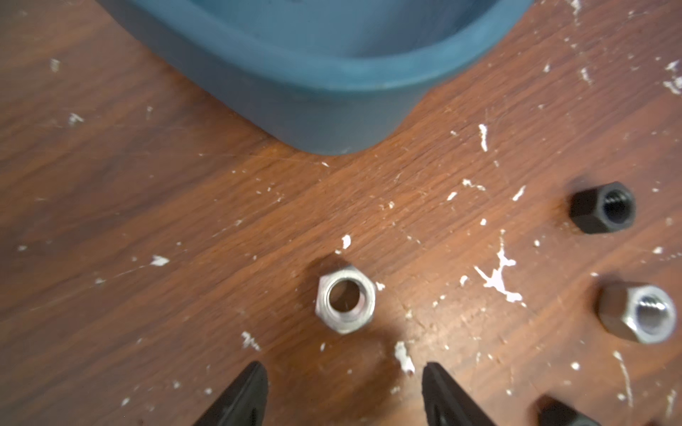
For alignment with the silver nut at (344, 323), how should the TCP move across and up or down in its own frame? 0.1 centimetres right and 1.3 centimetres up in the gripper frame.
How do I get my jaws over to the black nut at (602, 206)? Need all three directions. Move 12.3 centimetres right, 4.8 centimetres up and 4.3 centimetres forward.
Forward gap along the tool axis between gripper tips and the silver nut at (344, 323)? That'd be 0.9 centimetres.
